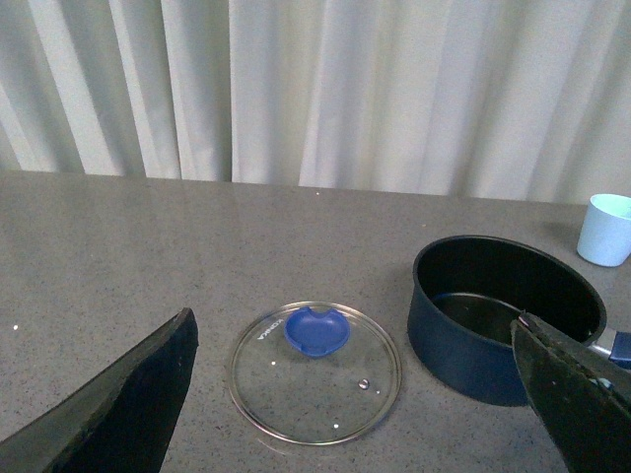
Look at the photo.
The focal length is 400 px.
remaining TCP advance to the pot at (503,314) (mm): 274
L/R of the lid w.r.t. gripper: left
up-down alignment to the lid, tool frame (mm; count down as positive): +230
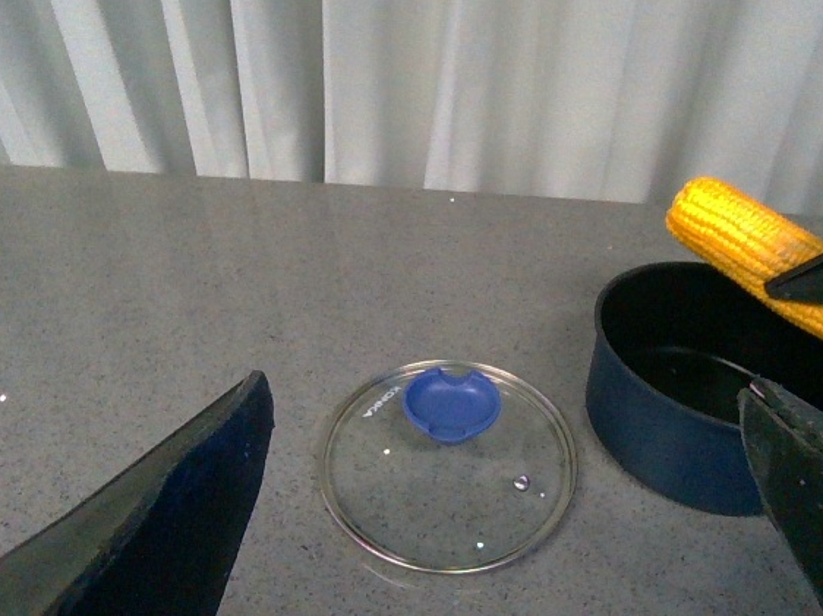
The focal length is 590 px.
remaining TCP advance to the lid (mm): 181
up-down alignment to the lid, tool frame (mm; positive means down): +232
